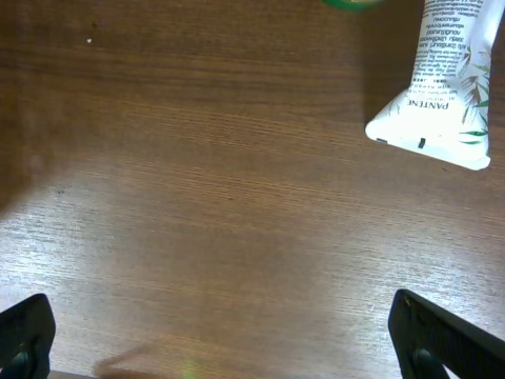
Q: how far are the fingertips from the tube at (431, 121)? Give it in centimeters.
approximately 18.4 cm
